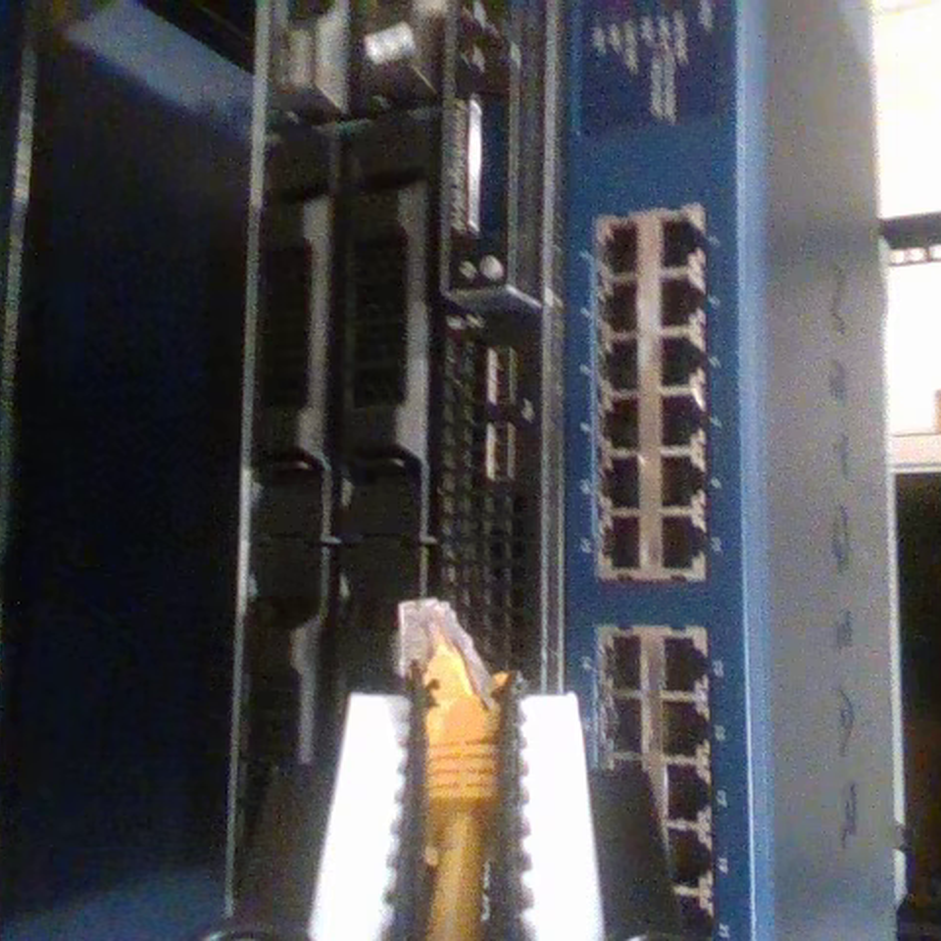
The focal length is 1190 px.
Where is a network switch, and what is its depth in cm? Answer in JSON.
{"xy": [677, 393], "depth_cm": 27.6}
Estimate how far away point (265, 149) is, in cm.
32.4
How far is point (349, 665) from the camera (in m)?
0.297
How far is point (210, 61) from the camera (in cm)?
47.3
